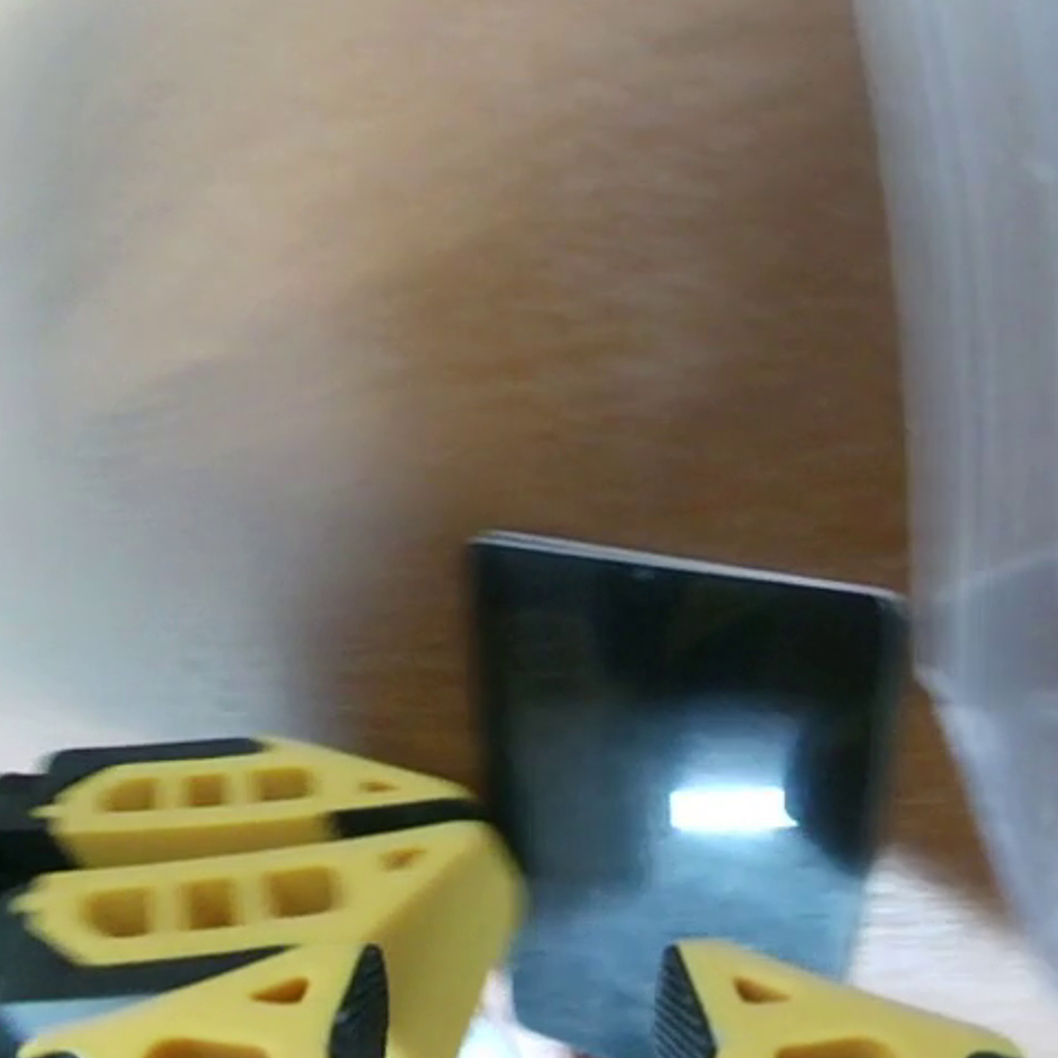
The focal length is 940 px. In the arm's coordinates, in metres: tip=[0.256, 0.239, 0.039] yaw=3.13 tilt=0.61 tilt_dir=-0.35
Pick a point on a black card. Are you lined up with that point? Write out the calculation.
Black card: pixel (686, 719)
Spot straight below the gripper: (674, 839)
Gap right in the picture ≈ 0.001 m
Gap up in the picture ≈ 0.017 m
Picture right, in the arm's axes = (cos(yaw), sin(yaw)) = (cos(3.13), sin(3.13)) = (-1.000, 0.012)
Picture up, in the arm's axes = (-sin(yaw), cos(yaw)) = (-0.012, -1.000)
Move = gap right * picture right + gap up * picture up = 0.001 * (-1.000, 0.012) + 0.017 * (-0.012, -1.000) = (-0.001, -0.017) m
Target = tip + move = (0.256, 0.239) + (-0.001, -0.017) = (0.255, 0.222) m
Length of the move = sqrt((-0.001)^2 + (-0.017)^2) = 0.017 m
Lined up (within 0.02 m)? 0.017 < 0.02, so yes
